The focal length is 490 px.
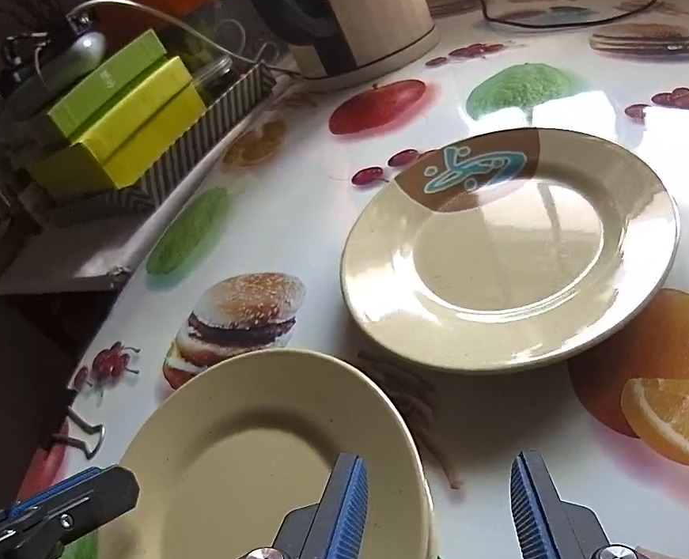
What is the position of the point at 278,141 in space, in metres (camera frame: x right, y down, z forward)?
(-0.060, -0.120, 0.412)

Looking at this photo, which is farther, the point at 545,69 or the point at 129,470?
the point at 545,69

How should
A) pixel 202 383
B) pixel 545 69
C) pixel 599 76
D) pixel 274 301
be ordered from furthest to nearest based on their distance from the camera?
pixel 545 69, pixel 599 76, pixel 274 301, pixel 202 383

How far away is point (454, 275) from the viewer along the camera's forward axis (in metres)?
0.206

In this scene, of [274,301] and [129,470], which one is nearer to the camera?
[129,470]

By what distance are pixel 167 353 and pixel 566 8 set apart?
1.548ft

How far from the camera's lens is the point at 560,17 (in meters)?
0.388

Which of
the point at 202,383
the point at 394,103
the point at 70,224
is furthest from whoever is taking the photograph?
the point at 70,224

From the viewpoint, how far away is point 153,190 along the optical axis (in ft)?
1.476

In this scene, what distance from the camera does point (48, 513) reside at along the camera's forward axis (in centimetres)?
12.7

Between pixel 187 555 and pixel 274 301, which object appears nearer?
pixel 187 555

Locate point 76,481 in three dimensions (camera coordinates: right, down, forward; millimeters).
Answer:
(-103, 69, 150)

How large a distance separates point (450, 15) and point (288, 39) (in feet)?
0.778

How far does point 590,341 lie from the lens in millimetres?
142

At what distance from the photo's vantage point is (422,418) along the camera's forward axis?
0.175 m

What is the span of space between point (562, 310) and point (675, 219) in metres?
0.061

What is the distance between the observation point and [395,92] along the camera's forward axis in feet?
1.254

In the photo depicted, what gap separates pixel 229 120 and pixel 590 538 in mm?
529

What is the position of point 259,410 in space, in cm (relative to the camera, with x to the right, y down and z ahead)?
(-3.3, 4.7, 17.4)

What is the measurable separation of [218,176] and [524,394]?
341mm

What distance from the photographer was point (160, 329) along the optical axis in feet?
1.002

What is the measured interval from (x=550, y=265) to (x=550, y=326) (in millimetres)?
37

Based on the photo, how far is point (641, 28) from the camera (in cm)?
32.0
